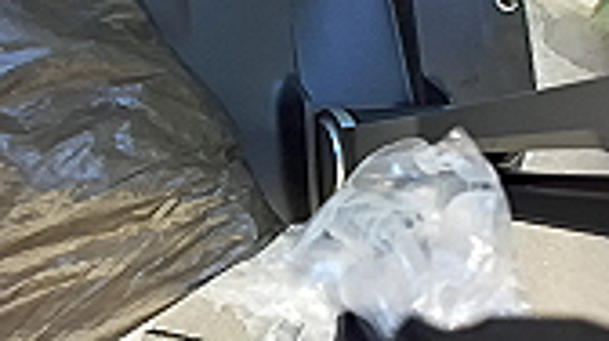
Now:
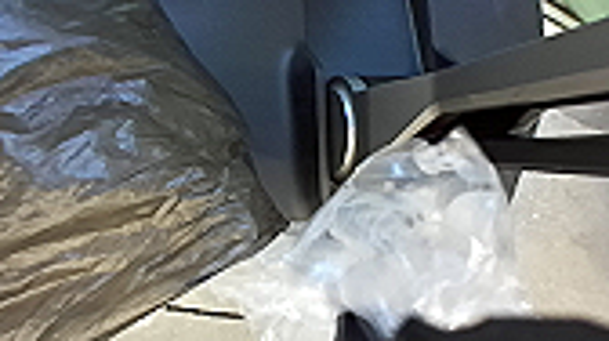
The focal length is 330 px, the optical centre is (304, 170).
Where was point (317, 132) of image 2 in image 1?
[306, 163]
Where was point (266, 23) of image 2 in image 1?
[256, 57]
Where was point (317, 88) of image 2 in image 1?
[306, 121]
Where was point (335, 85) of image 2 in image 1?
[323, 118]
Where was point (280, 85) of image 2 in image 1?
[270, 117]
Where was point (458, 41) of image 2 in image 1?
[446, 70]
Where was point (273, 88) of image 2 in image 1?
[263, 121]
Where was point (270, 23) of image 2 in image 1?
[259, 57]
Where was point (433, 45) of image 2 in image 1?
[421, 74]
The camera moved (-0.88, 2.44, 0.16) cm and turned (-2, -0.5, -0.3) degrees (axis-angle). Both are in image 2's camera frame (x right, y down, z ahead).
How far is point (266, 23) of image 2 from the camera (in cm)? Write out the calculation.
Match in image 1: (256, 57)
Lens distortion: small
Corrected for the turn = (256, 57) rotated by (2, 0.5, 0.3) degrees = (259, 44)
Parallax in y = 44 - 23 = 21 px
Pixels from centre = 44 - 170 = -126 px
Depth = (focal length * move down - pixels from centre * move ahead) / parallax = (330 * 2.44 - (-126) * 0.16) / 21 = (805.2 - (-20.16)) / 21 = 825.36 / 21 = 39.3 cm
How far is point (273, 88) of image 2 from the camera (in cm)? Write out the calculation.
Match in image 1: (263, 121)
Lens distortion: small
Corrected for the turn = (263, 121) rotated by (2, 0.5, 0.3) degrees = (266, 109)
Parallax in y = 109 - 88 = 21 px
Pixels from centre = 109 - 170 = -61 px
Depth = (focal length * move down - pixels from centre * move ahead) / parallax = (330 * 2.44 - (-61) * 0.16) / 21 = (805.2 - (-9.76)) / 21 = 814.96 / 21 = 38.8 cm
